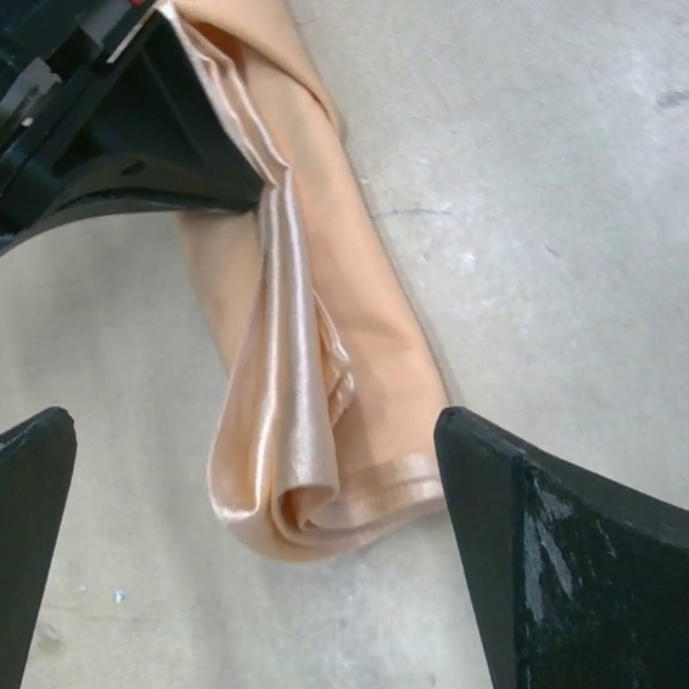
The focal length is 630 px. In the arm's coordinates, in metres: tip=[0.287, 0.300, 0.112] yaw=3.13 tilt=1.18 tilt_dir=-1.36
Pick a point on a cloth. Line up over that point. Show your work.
Cloth: pixel (323, 474)
Where the gripper would land: (335, 436)
Gap right in the picture ≈ -0.002 m
Gap up in the picture ≈ -0.011 m
Picture right, in the arm's axes = (cos(yaw), sin(yaw)) = (cos(3.13), sin(3.13)) = (-1.000, 0.012)
Picture up, in the arm's axes = (-sin(yaw), cos(yaw)) = (-0.012, -1.000)
Move = gap right × picture right + gap up × picture up = -0.002 × (-1.000, 0.012) + (-0.011) × (-0.012, -1.000) = (0.002, 0.011) m
New position = tip + move = (0.287, 0.300) + (0.002, 0.011) = (0.289, 0.311) m
Length of the move = √(0.002² + 0.011²) = 0.011 m
Lined up before moving (within 0.02 m)? 0.011 < 0.02, so yes
